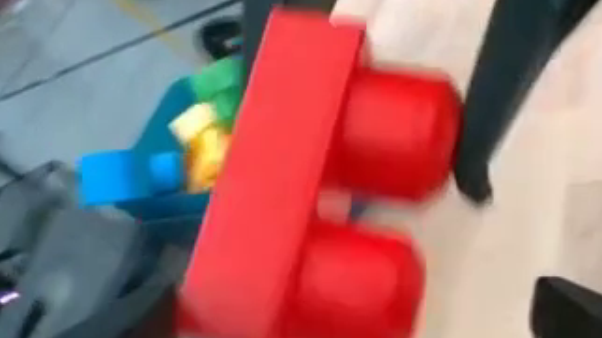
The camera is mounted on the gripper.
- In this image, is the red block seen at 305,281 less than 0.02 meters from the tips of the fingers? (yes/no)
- yes
